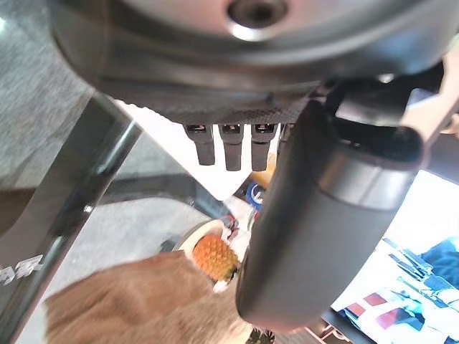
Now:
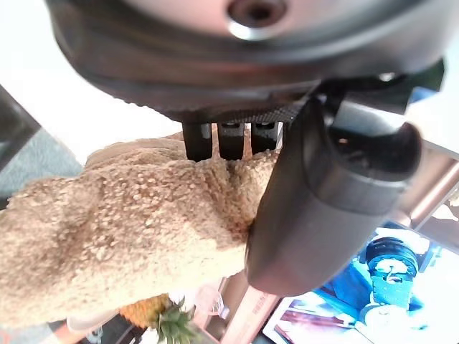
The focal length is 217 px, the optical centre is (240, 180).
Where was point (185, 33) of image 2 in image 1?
on the gripper
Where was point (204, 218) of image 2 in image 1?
hidden
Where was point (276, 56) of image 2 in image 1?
on the gripper
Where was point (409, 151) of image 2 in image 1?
on the gripper
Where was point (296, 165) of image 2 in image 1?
on the gripper
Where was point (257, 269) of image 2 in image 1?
on the gripper
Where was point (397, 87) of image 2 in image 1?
on the gripper
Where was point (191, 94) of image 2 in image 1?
on the gripper
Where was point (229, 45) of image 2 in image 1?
on the gripper
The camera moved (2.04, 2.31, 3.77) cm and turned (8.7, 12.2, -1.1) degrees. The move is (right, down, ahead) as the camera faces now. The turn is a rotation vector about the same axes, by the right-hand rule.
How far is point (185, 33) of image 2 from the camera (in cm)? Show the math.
Match in image 1: it moves with the camera, so can't triangulate
Depth by eye ≈ 5.1 cm
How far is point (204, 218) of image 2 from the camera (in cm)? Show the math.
Match in image 1: hidden, so can't triangulate
Depth by eye ≈ 9.7 cm
